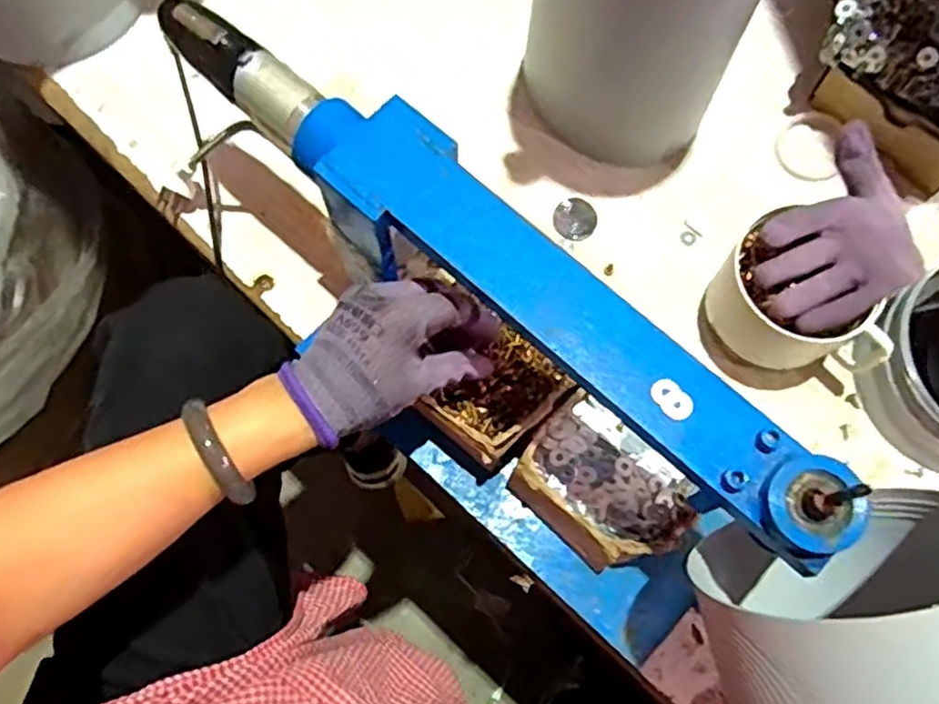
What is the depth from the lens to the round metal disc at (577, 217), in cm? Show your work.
Edges: (575, 197), (575, 243)
Actual size across the line of sight: about 3.9 cm
Apparent size = 243 - 197 = 46 px
Focal length: about 690 px
Depth = focal length * actual size / apparent size = 690 * 3.9 / 46 = 58.5 cm
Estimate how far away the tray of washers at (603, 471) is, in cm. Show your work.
Edges: (538, 427), (670, 551)
Actual size across the line of sight: about 12.9 cm
Apparent size = sqrt((670 - 538)^2 + (551 - 427)^2) = 181 px
Depth = focal length * actual size / apparent size = 690 * 12.9 / 181 = 49.2 cm
